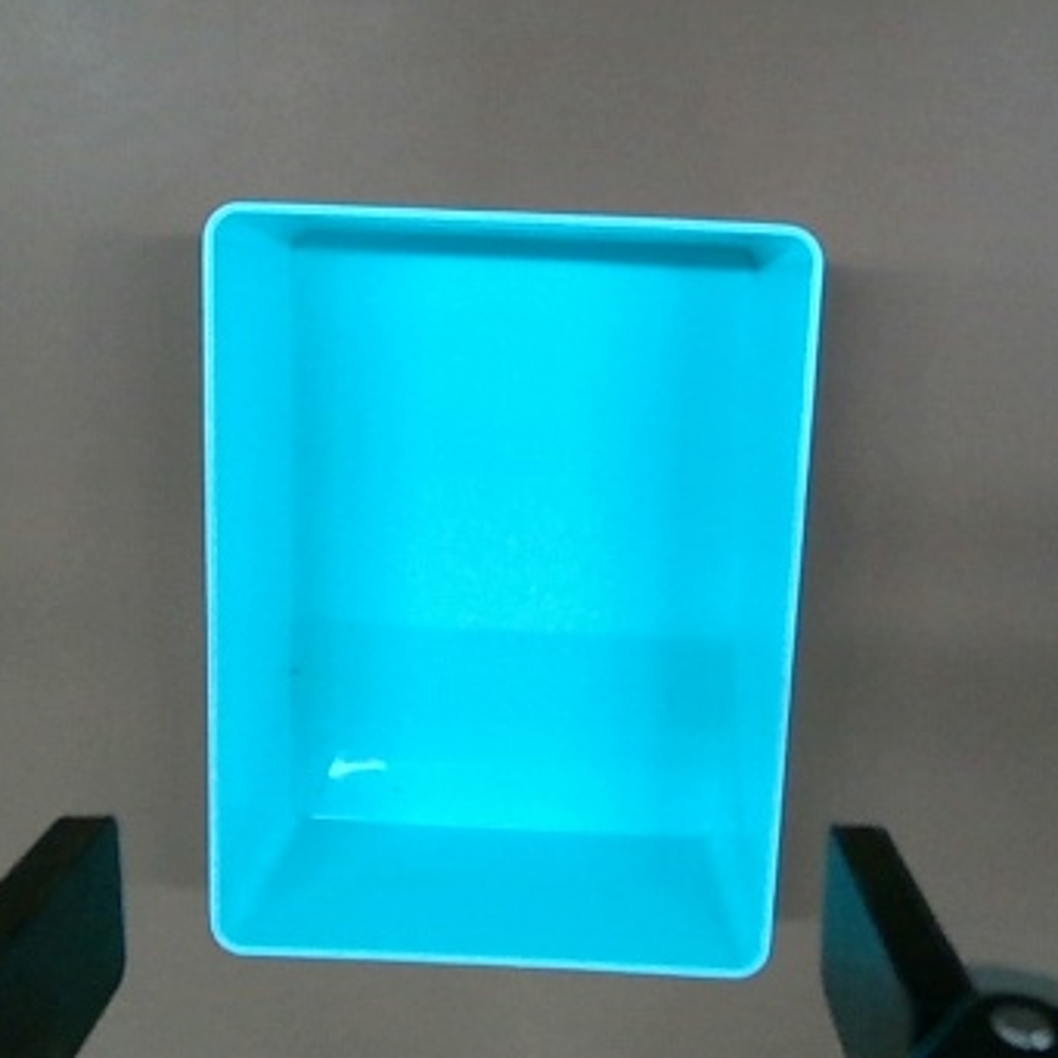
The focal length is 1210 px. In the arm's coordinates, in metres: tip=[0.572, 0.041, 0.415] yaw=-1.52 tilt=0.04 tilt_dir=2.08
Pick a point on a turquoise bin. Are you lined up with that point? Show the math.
Turquoise bin: pixel (510, 439)
Going straight down, the gripper lands at: (561, 429)
Offset right in the picture: about -0.024 m
Offset up in the picture: about -0.005 m
Picture right, in the arm's axes = (cos(yaw), sin(yaw)) = (cos(-1.52), sin(-1.52)) = (0.051, -0.999)
Picture up, in the arm's axes = (-sin(yaw), cos(yaw)) = (0.999, 0.051)
Move = offset right * picture right + offset up * picture up = -0.024 * (0.051, -0.999) + (-0.005) * (0.999, 0.051) = (-0.006, 0.024) m
New position = tip + move = (0.572, 0.041) + (-0.006, 0.024) = (0.566, 0.065) m
Length of the move = sqrt((-0.006)^2 + 0.024^2) = 0.025 m
Lined up (within 0.02 m)? 0.025 >= 0.02, so no
